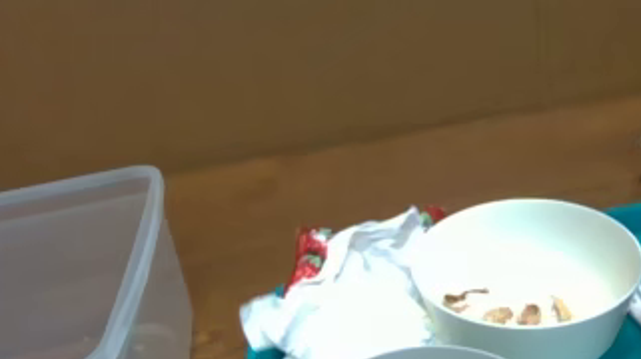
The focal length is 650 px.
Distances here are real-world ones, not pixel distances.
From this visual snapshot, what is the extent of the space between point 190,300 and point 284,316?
0.14 meters

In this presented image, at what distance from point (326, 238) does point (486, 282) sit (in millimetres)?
96

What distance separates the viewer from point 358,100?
610 millimetres

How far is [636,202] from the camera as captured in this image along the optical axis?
436 mm

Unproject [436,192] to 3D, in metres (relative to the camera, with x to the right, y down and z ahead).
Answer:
(0.091, 0.010, 0.505)

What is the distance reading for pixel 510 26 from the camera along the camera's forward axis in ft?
1.90

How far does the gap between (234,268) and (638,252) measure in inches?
10.76

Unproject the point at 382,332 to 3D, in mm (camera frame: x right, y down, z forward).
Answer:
(30, 74, 312)

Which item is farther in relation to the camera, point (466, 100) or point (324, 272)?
point (466, 100)

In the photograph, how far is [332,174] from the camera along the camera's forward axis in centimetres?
56.9

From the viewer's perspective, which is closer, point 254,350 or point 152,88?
point 254,350

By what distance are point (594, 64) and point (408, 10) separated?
0.605 feet

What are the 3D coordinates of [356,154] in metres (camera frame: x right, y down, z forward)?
(0.034, -0.022, 0.597)

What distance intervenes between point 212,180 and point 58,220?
21.8 cm

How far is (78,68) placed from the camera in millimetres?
606

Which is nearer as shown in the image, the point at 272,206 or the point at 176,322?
the point at 176,322

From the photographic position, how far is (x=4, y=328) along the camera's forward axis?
1.373 ft

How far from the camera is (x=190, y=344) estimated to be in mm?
394

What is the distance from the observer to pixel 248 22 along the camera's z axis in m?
0.58

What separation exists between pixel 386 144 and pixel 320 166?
0.07m

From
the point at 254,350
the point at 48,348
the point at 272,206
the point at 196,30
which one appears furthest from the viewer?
the point at 196,30

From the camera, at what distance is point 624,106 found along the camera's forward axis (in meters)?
0.58

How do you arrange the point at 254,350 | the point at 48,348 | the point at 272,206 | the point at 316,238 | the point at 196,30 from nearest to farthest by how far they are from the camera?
the point at 254,350, the point at 316,238, the point at 48,348, the point at 272,206, the point at 196,30
